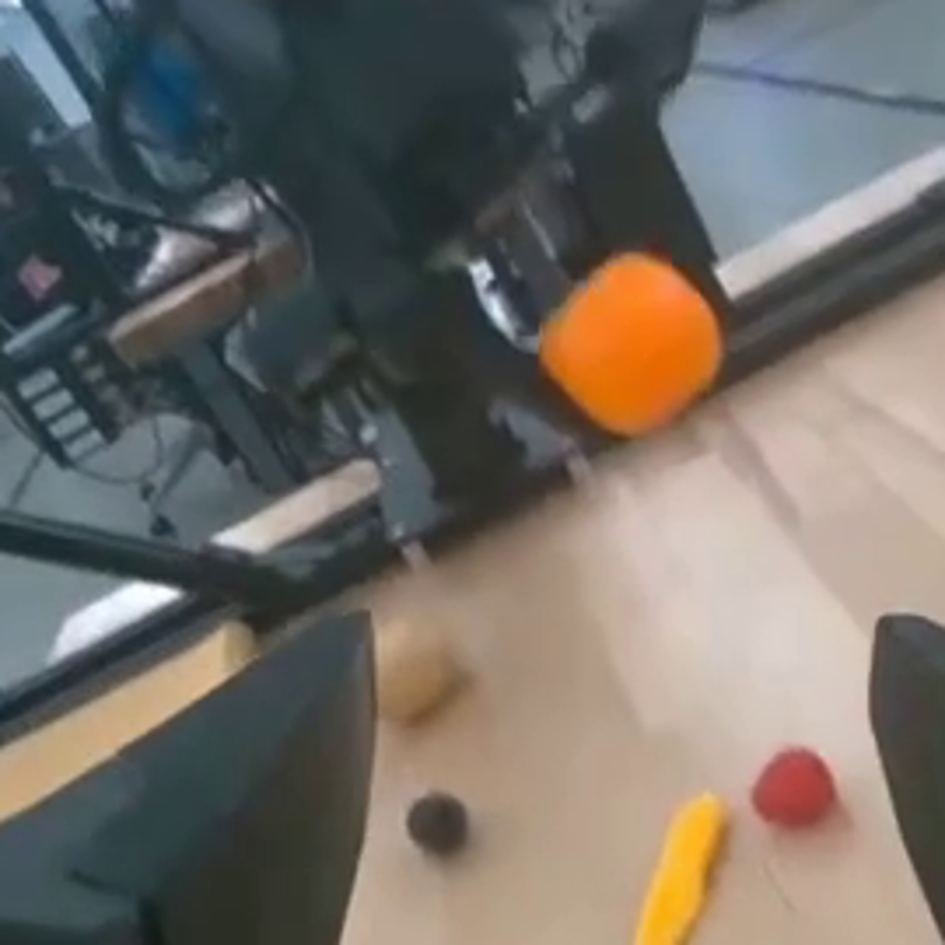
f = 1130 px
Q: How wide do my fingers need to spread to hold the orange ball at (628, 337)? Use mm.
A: 51 mm
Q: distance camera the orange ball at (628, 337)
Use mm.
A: 341 mm
